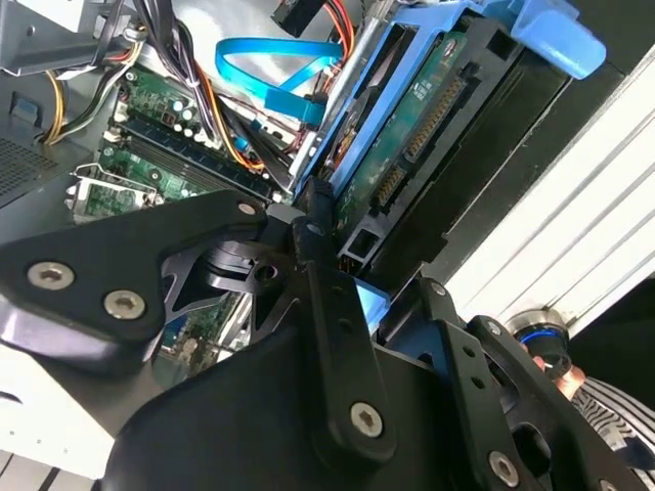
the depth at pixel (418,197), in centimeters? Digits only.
11.3
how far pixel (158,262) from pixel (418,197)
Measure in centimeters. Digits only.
7.0
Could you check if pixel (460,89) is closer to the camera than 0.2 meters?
yes
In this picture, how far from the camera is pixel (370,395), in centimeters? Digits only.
6.8
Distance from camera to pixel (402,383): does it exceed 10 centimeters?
no
